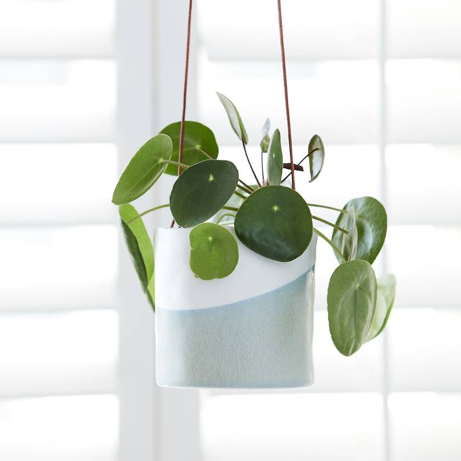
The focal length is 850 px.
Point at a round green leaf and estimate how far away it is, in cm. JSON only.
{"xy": [139, 248], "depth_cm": 71.3}
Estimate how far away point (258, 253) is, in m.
0.667
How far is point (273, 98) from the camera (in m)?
0.956
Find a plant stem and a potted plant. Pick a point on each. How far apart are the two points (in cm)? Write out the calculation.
Plant stem: at (250, 164), depth ≈ 77.4 cm
Potted plant: at (246, 262), depth ≈ 66.9 cm
Gap across the image ≈ 8.6 cm
Depth gap = 77.4 - 66.9 = 10.5 cm
Distance = sqrt(gap across the image^2 + depth gap^2) = sqrt(8.6^2 + 10.5^2) = 13.6 cm
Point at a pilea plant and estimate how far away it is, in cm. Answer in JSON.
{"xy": [257, 220], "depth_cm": 65.2}
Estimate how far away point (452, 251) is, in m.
0.963
